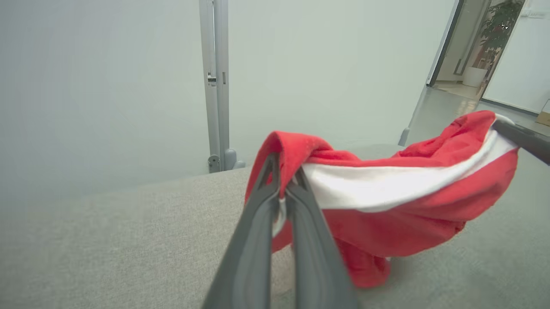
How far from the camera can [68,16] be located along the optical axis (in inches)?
15.90

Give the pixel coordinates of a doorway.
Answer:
(472,52)

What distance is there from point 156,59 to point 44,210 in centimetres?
38.3

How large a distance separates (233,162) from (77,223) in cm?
49.7

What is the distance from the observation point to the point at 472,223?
33.3cm

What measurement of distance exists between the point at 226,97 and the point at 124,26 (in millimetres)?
291

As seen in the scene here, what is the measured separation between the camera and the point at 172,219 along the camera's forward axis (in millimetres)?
290

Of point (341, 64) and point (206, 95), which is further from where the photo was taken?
point (341, 64)

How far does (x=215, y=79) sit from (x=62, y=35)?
1.106ft

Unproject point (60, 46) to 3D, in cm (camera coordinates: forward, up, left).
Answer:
(42.0, 21.4, 45.7)

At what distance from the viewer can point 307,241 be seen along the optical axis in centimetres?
6.1

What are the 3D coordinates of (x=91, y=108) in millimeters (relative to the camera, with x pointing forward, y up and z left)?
(494, 94, 446)

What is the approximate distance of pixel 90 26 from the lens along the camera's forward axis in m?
0.428

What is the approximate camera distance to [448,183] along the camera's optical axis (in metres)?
0.131

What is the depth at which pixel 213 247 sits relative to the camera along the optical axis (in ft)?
0.833

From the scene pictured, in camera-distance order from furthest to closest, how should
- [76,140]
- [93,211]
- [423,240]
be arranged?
[76,140] > [93,211] > [423,240]

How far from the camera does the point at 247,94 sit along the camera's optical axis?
0.669 metres

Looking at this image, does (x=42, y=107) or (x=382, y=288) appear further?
(x=42, y=107)
